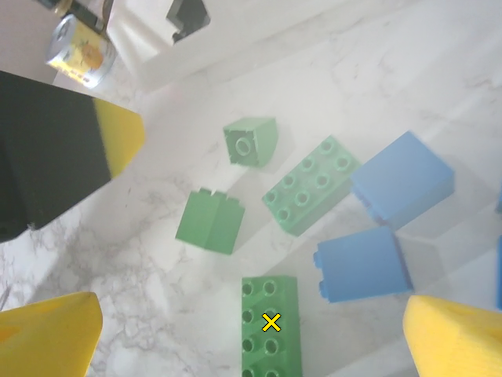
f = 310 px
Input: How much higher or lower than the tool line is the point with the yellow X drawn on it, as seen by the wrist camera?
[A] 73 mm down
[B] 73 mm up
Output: [A] 73 mm down
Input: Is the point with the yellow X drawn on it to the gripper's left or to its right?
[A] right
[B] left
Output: [A] right
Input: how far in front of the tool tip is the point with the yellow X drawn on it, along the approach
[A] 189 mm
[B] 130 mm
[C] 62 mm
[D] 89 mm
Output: [C] 62 mm
